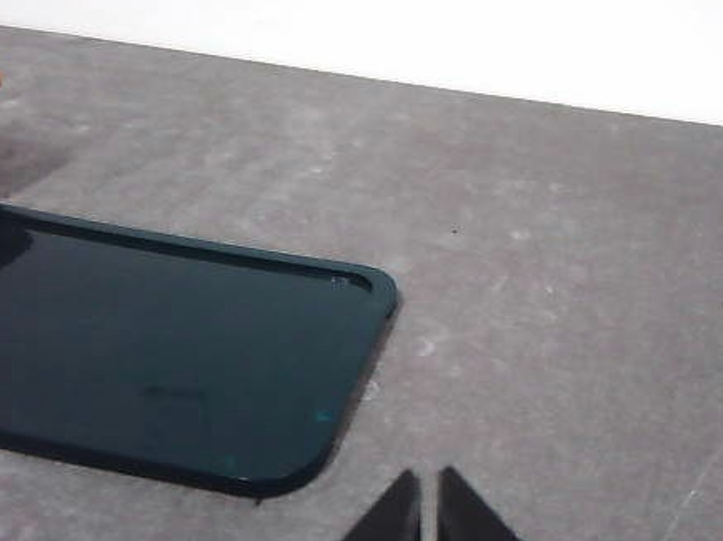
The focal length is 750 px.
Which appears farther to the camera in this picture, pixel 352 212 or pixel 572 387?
pixel 352 212

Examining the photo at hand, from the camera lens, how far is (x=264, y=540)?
10.00 inches

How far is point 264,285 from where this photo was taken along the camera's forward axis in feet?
1.278

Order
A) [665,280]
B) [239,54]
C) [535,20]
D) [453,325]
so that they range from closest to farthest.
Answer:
1. [453,325]
2. [665,280]
3. [535,20]
4. [239,54]

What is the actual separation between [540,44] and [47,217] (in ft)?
1.453

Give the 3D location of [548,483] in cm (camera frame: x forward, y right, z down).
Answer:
(27.8, 7.1, 8.2)

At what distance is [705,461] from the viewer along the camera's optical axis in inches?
11.44

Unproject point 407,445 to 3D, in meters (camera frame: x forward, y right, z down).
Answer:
(0.296, 0.018, 0.070)

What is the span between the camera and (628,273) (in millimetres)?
421

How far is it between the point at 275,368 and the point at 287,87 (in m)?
0.416

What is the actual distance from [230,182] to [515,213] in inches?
7.43

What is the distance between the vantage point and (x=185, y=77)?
699 mm

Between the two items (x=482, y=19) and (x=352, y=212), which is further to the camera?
(x=482, y=19)

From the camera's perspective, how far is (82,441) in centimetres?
28.8

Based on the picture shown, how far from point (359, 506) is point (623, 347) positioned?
0.166m

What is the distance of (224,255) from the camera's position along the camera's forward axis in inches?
16.29

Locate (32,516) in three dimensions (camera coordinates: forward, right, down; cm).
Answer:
(26.3, -11.1, 8.4)

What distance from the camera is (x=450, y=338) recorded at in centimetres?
36.1

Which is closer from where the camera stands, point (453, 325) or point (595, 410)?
point (595, 410)

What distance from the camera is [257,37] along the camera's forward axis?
747 millimetres

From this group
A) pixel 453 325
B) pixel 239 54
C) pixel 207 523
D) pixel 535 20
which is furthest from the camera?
pixel 239 54

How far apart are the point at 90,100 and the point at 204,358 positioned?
0.373 metres

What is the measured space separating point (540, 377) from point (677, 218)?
0.217 metres
